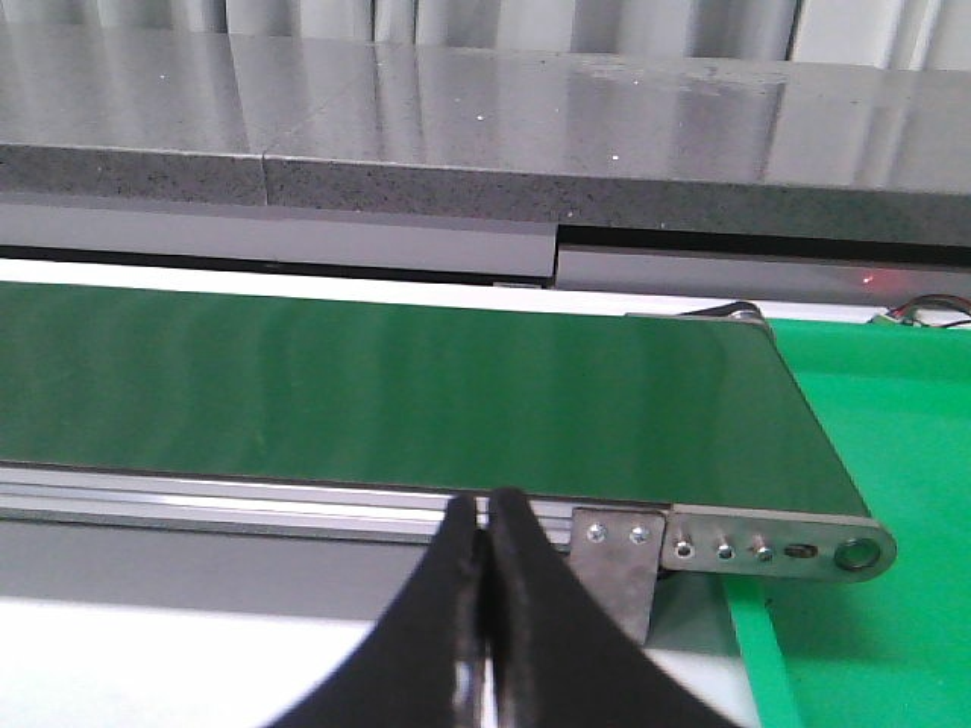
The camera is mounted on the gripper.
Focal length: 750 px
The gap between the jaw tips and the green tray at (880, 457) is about 369mm.
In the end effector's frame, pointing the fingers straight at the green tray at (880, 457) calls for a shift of 214mm right and 131mm down.
